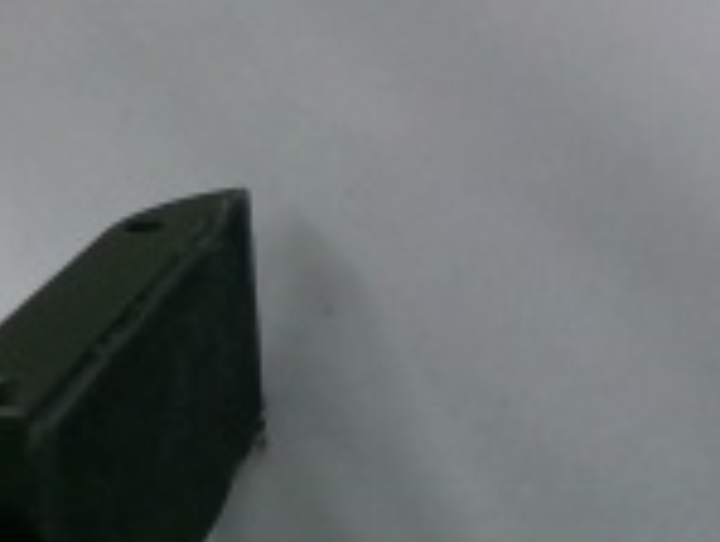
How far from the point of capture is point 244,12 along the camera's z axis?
0.130 metres

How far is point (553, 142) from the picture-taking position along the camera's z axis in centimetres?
11.6

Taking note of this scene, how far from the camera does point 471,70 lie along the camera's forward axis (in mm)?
122

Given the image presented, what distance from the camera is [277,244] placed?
0.375 feet

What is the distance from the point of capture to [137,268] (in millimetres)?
80

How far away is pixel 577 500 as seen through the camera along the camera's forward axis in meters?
0.102

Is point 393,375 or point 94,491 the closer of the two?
point 94,491

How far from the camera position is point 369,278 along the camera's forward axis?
0.375 feet

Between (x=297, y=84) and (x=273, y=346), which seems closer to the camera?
(x=273, y=346)

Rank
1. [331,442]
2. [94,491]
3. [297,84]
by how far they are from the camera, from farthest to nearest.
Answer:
[297,84]
[331,442]
[94,491]

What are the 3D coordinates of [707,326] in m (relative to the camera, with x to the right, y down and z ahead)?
(0.036, 0.006, 0.106)

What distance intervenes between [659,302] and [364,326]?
3.1 centimetres

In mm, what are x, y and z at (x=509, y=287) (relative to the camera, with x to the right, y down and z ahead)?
(16, 2, 111)

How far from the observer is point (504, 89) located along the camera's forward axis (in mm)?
120

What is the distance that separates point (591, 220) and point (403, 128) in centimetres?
2.4

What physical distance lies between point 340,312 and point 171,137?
0.102 feet

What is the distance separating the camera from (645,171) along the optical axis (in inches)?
4.46

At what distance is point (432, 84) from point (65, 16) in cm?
4.6

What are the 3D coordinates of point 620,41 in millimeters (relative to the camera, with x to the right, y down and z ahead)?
(31, -27, 120)

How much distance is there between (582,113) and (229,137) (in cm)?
4.0

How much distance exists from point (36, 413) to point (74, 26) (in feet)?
0.263

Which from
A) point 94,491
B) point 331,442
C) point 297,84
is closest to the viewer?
point 94,491
